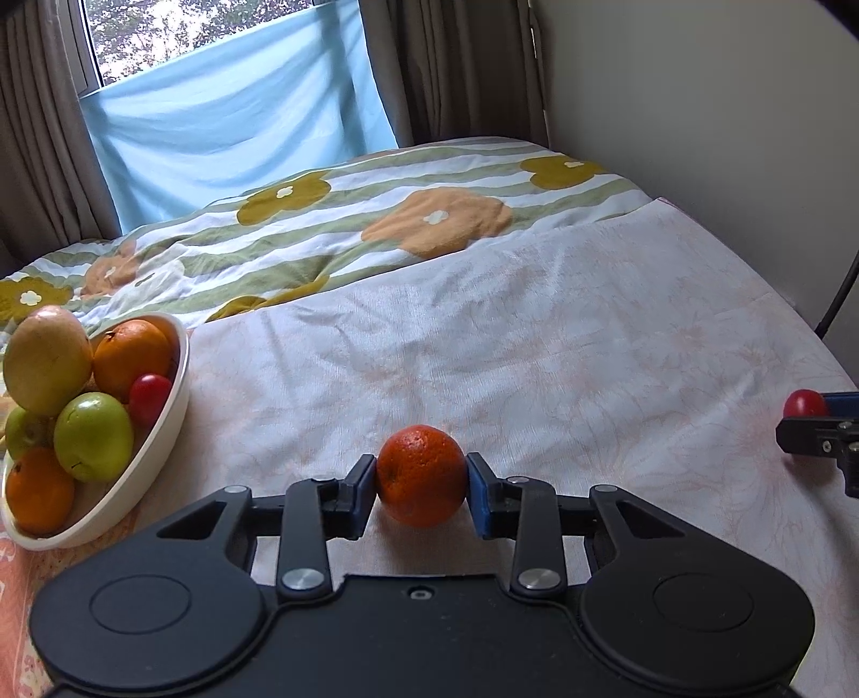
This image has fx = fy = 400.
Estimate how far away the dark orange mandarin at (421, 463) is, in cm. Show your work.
True span ≈ 3.7 cm
Edge pixels: (421, 424), (421, 526)
Apparent span = 526 - 424 = 102 px
Distance from the camera = focal length × true span / apparent span = 400 × 3.7 / 102 = 14.5 cm
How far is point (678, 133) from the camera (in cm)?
66.0
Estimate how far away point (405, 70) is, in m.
1.076
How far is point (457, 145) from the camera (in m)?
1.075
